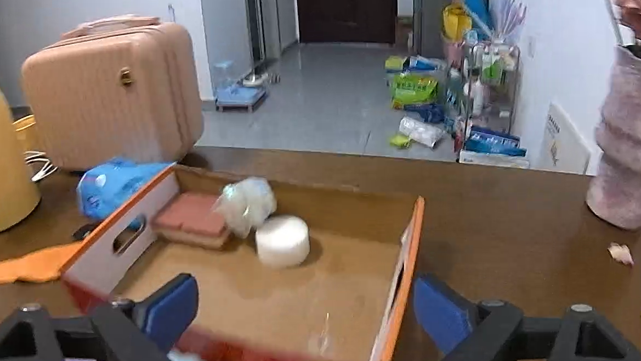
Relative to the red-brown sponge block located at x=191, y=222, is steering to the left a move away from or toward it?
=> toward
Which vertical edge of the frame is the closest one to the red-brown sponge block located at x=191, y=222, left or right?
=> left
